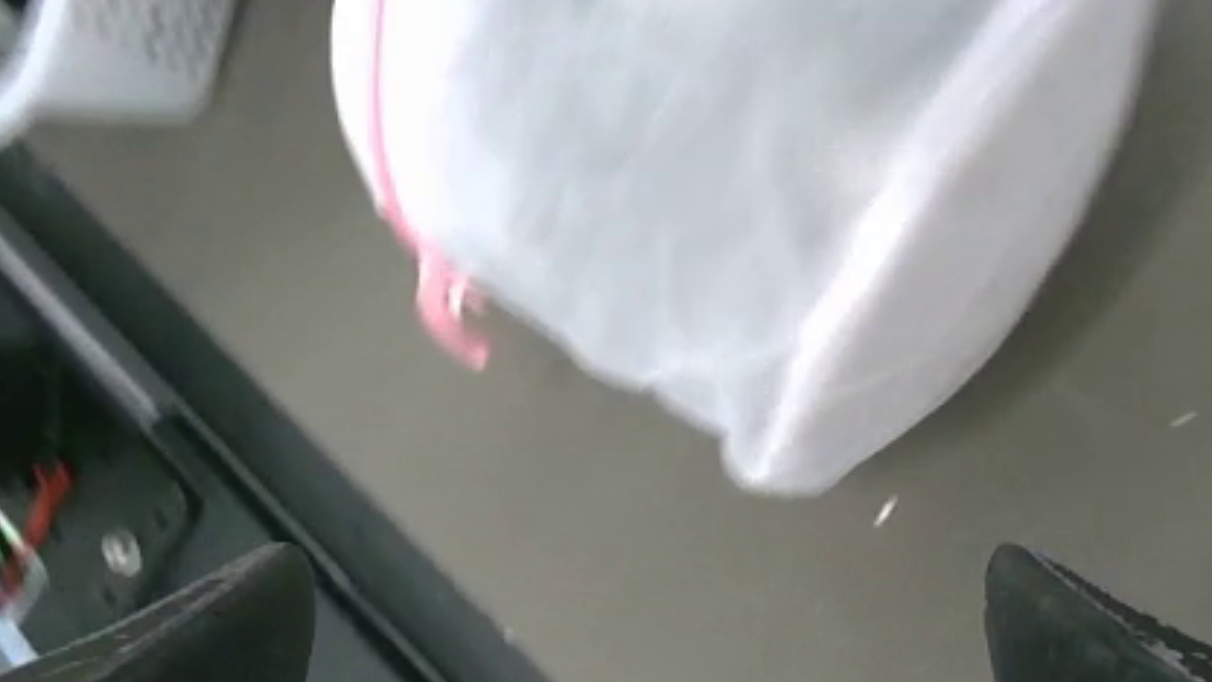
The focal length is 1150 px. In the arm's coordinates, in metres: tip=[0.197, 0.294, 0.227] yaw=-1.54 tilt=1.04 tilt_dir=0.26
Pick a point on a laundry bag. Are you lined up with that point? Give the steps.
Laundry bag: pixel (729, 83)
Going straight down, the gripper lands at: (910, 565)
Gap right in the image ≈ -0.014 m
Gap up in the image ≈ 0.100 m
Image right, in the arm's axes = (cos(yaw), sin(yaw)) = (cos(-1.54), sin(-1.54)) = (0.031, -1.000)
Image up, in the arm's axes = (-sin(yaw), cos(yaw)) = (1.000, 0.031)
Move = gap right × image right + gap up × image up = -0.014 × (0.031, -1.000) + 0.100 × (1.000, 0.031) = (0.100, 0.017) m
Goal = tip + move = (0.197, 0.294) + (0.100, 0.017) = (0.297, 0.311) m
Distance to move = √(0.100² + 0.017²) = 0.101 m
Lined up (within 0.02 m)? 0.101 ≥ 0.02, so no
